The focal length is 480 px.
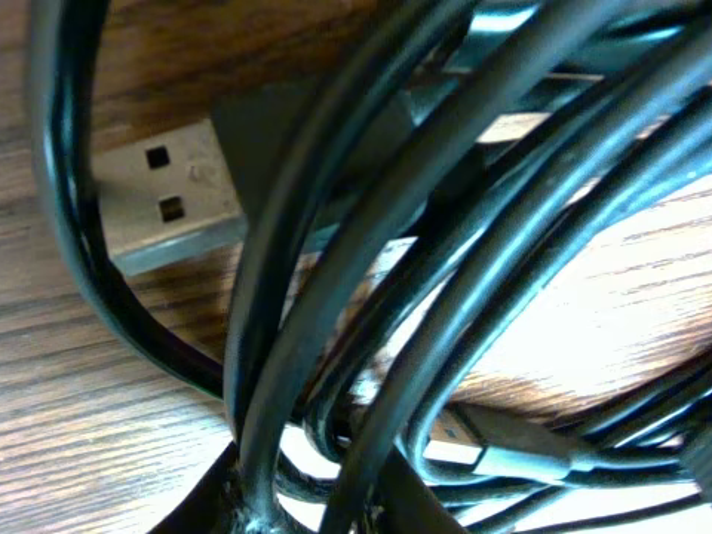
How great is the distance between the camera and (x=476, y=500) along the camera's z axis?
12.6 cm

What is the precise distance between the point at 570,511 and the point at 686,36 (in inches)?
5.81

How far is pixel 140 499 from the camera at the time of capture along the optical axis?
10.2 centimetres

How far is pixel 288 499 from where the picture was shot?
105 millimetres

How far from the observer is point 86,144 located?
0.049m

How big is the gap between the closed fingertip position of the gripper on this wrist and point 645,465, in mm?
94

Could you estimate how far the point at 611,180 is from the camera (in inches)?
2.52

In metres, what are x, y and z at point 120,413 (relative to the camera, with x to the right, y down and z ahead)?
(-0.041, 0.025, 0.080)

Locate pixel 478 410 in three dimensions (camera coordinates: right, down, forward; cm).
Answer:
(2.7, 3.2, 11.1)

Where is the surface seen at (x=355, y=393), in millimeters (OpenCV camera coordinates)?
(0, 23, 89)

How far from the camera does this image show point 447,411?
0.345 feet

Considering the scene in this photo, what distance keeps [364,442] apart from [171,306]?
0.110 feet

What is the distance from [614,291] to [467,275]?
4.9 cm

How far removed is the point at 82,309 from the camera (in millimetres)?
63

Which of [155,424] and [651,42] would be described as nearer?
[651,42]

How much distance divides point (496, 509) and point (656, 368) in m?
0.060

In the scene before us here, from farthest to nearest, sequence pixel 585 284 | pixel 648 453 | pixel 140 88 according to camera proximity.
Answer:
1. pixel 648 453
2. pixel 585 284
3. pixel 140 88

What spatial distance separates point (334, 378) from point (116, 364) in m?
0.034

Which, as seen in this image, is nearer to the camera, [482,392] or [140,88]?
[140,88]

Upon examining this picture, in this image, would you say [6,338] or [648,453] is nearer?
[6,338]

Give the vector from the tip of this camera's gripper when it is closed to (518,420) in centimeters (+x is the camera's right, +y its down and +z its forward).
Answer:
(4.7, 0.3, 2.3)

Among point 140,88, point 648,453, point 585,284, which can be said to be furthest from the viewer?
point 648,453

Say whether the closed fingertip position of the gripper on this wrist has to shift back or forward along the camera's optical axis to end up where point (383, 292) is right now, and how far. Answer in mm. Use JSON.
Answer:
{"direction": "back", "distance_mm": 26}

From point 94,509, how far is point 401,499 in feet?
0.254

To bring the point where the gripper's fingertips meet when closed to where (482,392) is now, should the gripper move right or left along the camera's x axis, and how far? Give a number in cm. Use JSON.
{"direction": "right", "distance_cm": 3.6}

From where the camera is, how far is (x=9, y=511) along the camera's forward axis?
3.64 inches

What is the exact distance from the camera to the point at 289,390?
60 millimetres
